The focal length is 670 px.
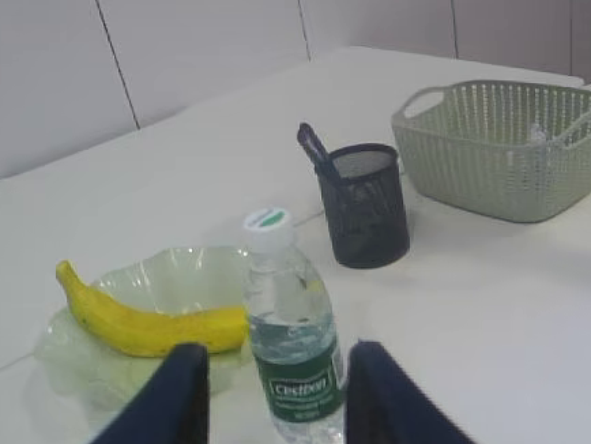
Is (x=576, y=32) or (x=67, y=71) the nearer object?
(x=67, y=71)

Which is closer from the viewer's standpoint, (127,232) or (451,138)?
(451,138)

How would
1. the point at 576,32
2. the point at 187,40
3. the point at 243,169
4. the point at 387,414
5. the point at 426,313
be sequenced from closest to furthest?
the point at 387,414
the point at 426,313
the point at 243,169
the point at 187,40
the point at 576,32

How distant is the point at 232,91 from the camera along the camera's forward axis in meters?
1.339

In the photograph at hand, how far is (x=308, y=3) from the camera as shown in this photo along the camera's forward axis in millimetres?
1374

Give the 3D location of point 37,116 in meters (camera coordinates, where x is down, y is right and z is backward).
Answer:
(-0.187, -0.457, -1.168)

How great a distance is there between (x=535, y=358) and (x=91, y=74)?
943mm

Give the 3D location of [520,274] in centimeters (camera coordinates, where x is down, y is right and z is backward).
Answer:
(4.7, 20.1, -61.2)

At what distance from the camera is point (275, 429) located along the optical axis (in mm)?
500

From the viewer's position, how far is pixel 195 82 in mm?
1300

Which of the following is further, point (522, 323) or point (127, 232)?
point (127, 232)

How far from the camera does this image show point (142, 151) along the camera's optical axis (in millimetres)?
1129

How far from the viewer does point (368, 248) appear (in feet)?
2.179

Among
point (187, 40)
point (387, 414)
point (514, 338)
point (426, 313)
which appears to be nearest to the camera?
point (387, 414)

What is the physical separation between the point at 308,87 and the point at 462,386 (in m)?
0.841

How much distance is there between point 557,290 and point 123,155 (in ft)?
2.552

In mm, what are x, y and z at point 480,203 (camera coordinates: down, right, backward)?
(-19, 192, -709)

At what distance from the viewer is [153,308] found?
0.658 meters

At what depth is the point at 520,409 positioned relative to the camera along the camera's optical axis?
473 mm

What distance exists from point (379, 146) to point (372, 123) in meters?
0.343

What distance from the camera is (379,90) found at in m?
1.150

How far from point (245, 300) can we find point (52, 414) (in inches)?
9.66

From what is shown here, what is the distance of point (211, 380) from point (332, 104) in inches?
27.23
